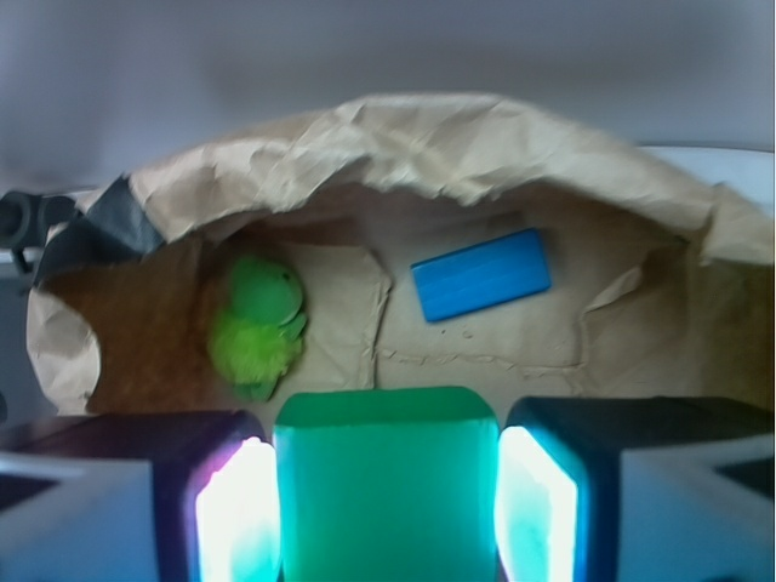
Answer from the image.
Q: Tell me how wide the blue rectangular block seen at (481, 274) is. Reply in plain English.
A: Around 3.0 centimeters, I'd say.
Q: If I'm looking through this camera, how far away is the blue rectangular block seen at (481, 274)? Reply in plain English.
A: Looks like 19.3 centimeters.
Q: how big is the blue rectangular block seen at (481, 274) lengthwise
Reply in plain English.
A: My estimate is 6.2 centimeters.
